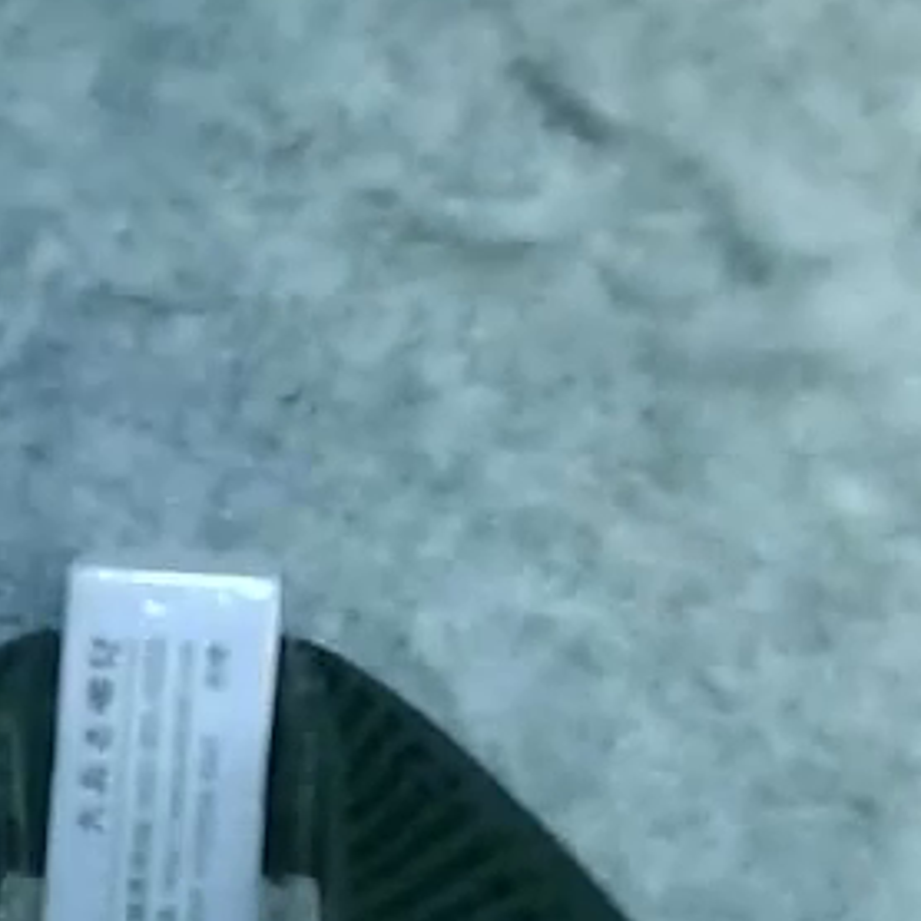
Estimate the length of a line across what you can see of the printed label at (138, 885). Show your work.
True span ≈ 1.6 cm
Endpoints: (48, 879), (256, 894)
Span in pixels = √((256 − 48)² + (894 − 879)²) = 209 px
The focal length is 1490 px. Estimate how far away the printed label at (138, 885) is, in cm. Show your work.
Distance = focal length × true span ÷ span in pixels = 1490 × 1.6 ÷ 209 = 11.4 cm
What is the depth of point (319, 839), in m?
0.111
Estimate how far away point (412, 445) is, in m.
0.133
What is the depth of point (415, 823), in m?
0.106
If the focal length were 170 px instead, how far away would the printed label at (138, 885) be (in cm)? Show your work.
Distance = focal length × true span ÷ span in pixels = 170 × 1.6 ÷ 209 = 1.3 cm
